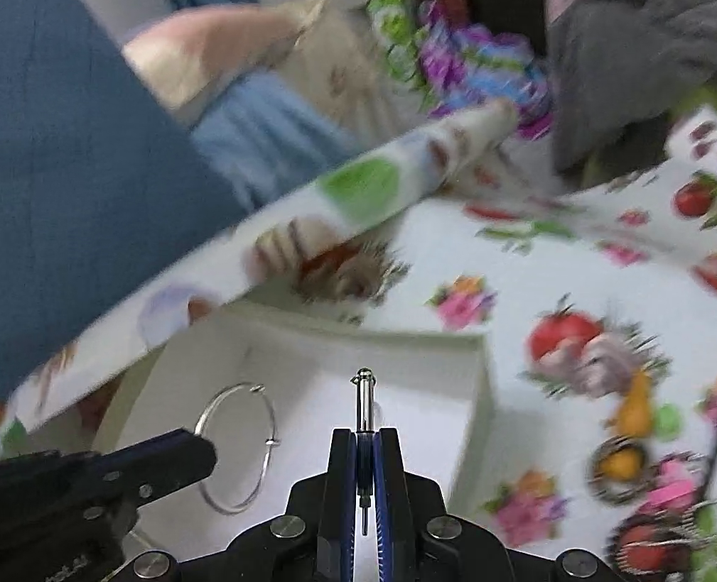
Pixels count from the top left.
Comparing the white box at (420, 416) and pixel (394, 74), the more distant object is pixel (394, 74).
Seen from the camera, the tablecloth at (647, 353) lies at a depth of 0.284m.
Between pixel (433, 580) and pixel (508, 487), the one closer to the camera is pixel (433, 580).
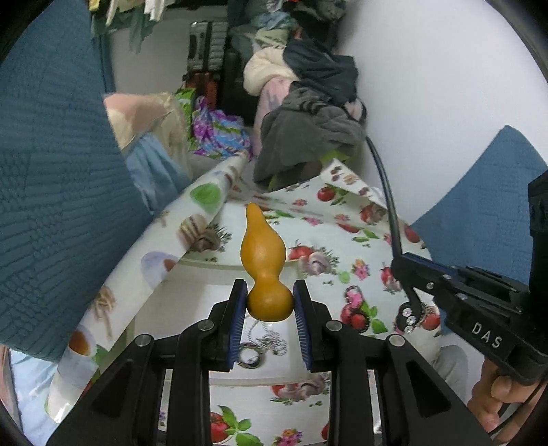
Comparing pixel (133, 290) and the orange gourd-shaped pendant at (264, 254), the more distant object is pixel (133, 290).
Seen from the camera, the white box at (206, 298) lies at a depth of 0.359m.
Between pixel (321, 368) and pixel (413, 264), the one closer to the camera is pixel (321, 368).
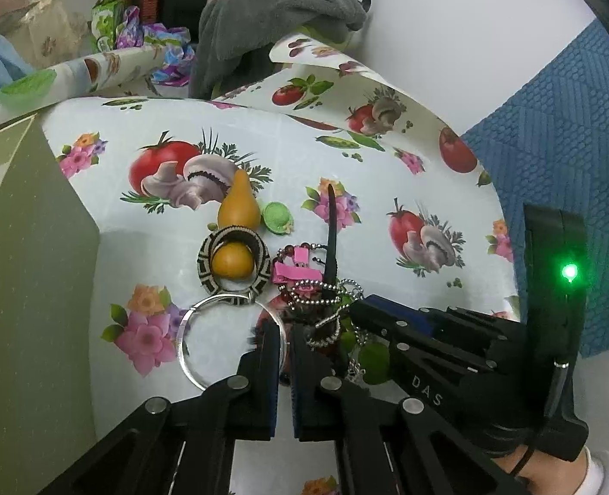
Comparing pixel (200, 44) and pixel (344, 247), the more distant object is pixel (200, 44).
Seen from the camera, pixel (320, 483) lies at a depth of 0.131m.
Between pixel (313, 37) and pixel (131, 250), the one closer to the camera is pixel (131, 250).
